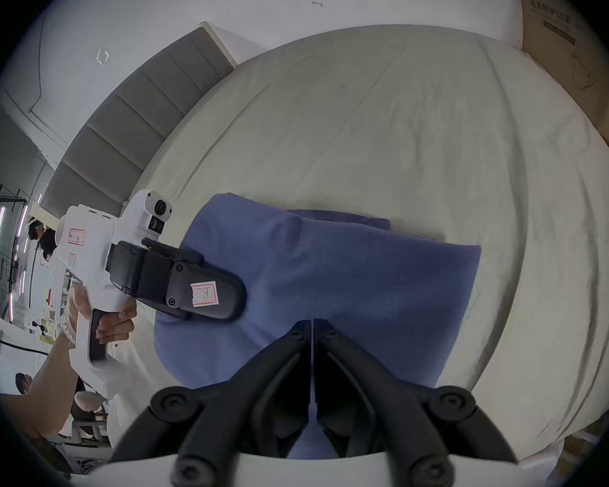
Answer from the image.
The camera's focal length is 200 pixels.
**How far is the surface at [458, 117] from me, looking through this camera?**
approx. 15.8 cm

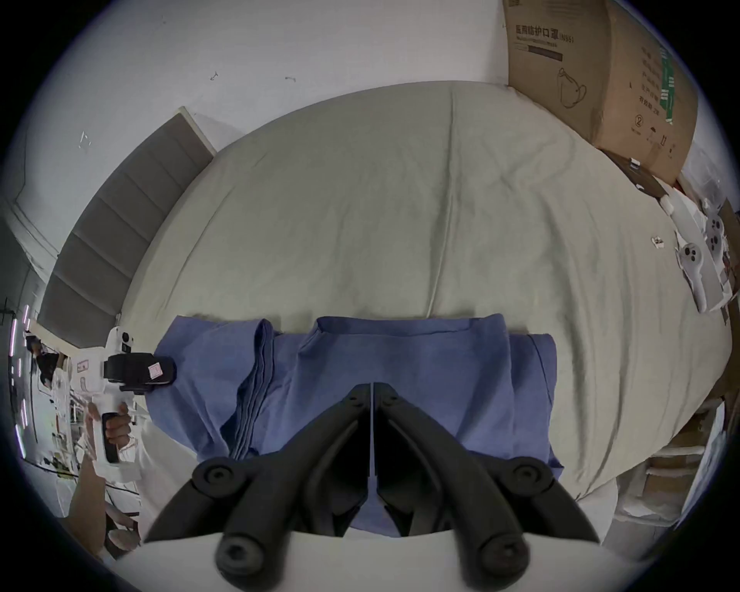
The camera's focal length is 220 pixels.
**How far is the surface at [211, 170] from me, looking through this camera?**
approx. 65.2 cm

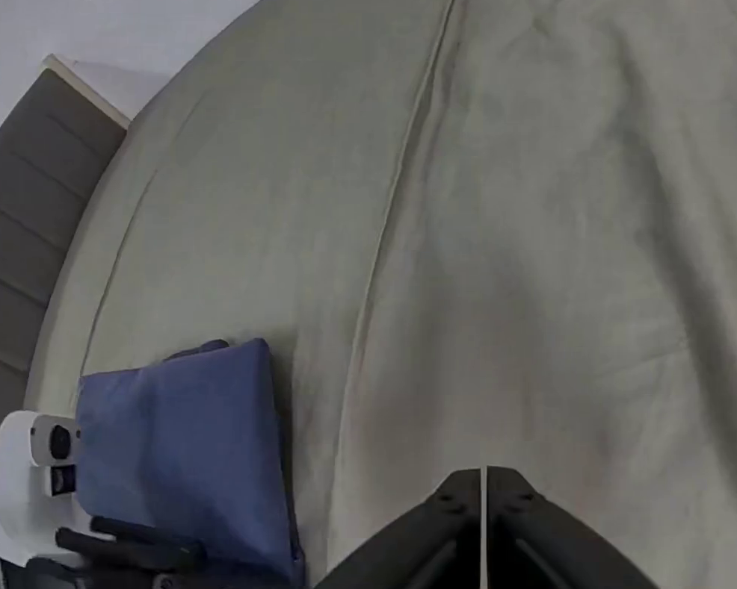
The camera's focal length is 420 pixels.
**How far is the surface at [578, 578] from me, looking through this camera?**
approx. 5.3 cm

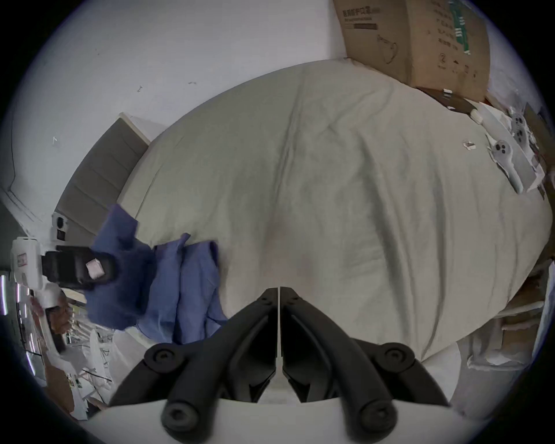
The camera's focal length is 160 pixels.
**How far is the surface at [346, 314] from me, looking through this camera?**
approx. 13.7 cm

